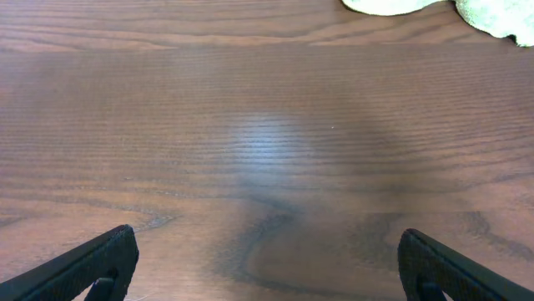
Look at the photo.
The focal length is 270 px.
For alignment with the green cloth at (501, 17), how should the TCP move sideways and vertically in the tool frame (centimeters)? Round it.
right 24 cm and up 8 cm
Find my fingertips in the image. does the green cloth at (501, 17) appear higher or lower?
higher
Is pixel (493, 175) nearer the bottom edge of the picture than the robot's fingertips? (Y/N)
N
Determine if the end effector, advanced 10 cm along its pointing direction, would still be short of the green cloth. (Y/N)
Y
